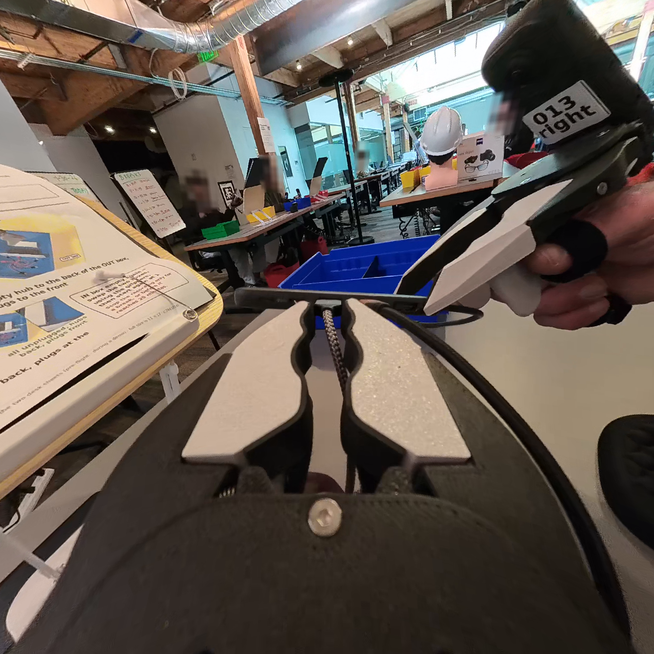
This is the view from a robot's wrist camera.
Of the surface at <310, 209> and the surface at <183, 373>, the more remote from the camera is the surface at <310, 209>.
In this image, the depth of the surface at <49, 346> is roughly 19.7 cm.
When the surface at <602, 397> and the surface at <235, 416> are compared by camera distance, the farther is the surface at <602, 397>.
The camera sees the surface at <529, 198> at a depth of 16.0 cm.
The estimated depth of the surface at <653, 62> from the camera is 413.9 cm.
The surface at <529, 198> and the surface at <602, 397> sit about 25.4 cm from each other.
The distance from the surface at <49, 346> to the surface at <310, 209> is 315.0 cm.
